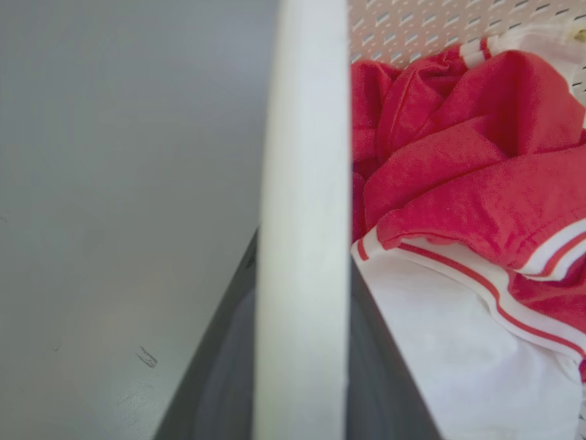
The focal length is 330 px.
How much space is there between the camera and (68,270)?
0.273m

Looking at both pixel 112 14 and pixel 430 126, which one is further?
pixel 112 14

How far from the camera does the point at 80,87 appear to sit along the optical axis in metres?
0.278

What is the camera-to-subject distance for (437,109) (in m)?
0.171

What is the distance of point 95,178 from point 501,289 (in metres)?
0.310

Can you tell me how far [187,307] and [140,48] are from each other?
246 mm

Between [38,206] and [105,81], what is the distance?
0.126 meters

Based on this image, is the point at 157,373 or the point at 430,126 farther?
the point at 157,373

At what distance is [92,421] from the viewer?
264 millimetres

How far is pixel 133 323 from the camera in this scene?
280mm

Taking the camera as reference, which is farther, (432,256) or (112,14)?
(112,14)

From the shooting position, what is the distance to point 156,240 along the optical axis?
288 millimetres

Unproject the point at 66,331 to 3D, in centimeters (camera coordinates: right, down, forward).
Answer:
(-19.1, 9.4, 26.8)

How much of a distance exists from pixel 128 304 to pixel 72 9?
10.85 inches

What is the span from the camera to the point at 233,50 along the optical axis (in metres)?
0.312

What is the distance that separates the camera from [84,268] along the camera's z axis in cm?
27.6

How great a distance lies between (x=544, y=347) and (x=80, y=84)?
38.3cm

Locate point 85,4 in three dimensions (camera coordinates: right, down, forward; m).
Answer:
(-0.194, -0.201, 0.278)

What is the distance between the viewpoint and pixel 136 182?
28.9cm

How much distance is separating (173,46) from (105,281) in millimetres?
228

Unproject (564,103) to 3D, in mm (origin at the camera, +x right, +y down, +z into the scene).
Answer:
(119, -51, 137)
